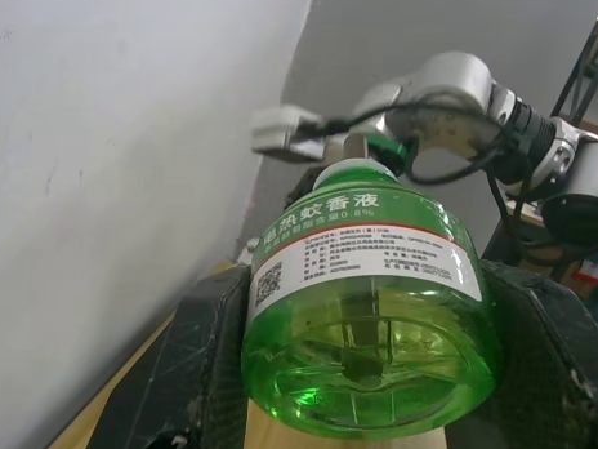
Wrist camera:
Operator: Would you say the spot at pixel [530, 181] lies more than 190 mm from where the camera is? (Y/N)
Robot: Y
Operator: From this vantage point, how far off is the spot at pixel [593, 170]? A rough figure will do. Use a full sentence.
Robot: By my estimate, the spot at pixel [593, 170] is 361 mm from the camera.
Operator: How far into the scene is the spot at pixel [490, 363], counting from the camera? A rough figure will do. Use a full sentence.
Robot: From where the picture was taken, the spot at pixel [490, 363] is about 76 mm away.
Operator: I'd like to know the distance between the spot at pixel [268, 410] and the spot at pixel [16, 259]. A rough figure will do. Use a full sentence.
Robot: As the crow flies, the spot at pixel [268, 410] to the spot at pixel [16, 259] is 204 mm.
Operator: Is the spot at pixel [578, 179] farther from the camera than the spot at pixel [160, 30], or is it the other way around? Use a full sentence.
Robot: Of the spot at pixel [578, 179] and the spot at pixel [160, 30], the more remote from the camera is the spot at pixel [578, 179].
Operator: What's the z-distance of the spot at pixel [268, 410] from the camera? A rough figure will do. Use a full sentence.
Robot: The distance from the camera to the spot at pixel [268, 410] is 86 mm.
